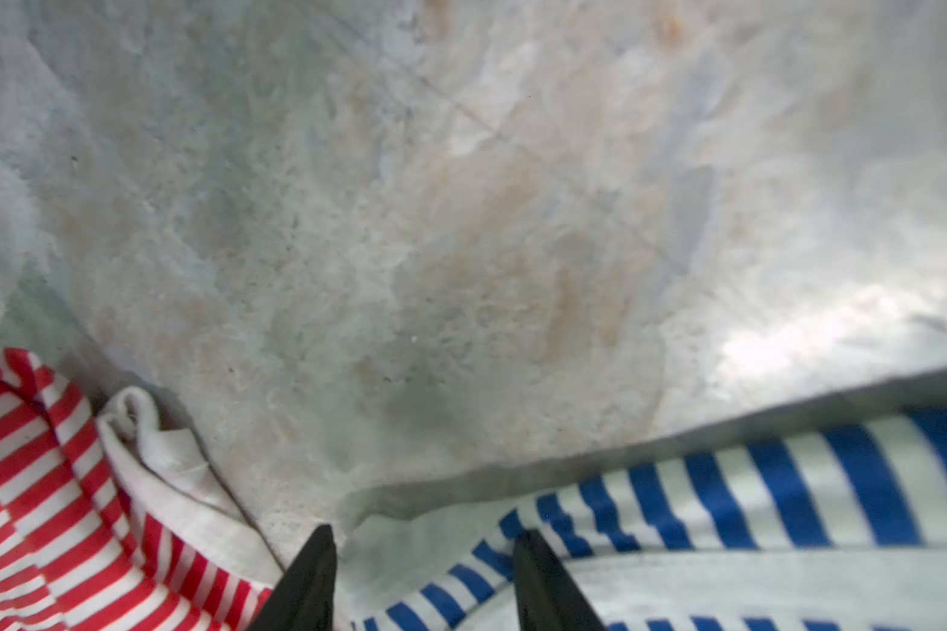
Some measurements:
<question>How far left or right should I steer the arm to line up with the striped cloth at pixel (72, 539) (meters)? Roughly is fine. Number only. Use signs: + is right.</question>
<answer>-0.09</answer>
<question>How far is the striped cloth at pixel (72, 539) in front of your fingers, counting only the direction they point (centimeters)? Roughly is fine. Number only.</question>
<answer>1</answer>
